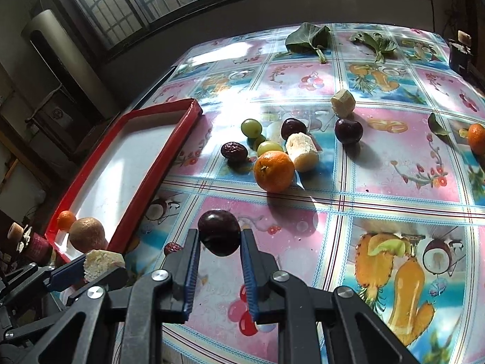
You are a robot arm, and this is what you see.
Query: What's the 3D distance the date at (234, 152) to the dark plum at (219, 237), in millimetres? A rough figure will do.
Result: 125 millimetres.
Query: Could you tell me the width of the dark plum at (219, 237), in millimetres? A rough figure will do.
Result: 24 millimetres.
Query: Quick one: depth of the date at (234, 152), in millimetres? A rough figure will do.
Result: 225 millimetres.
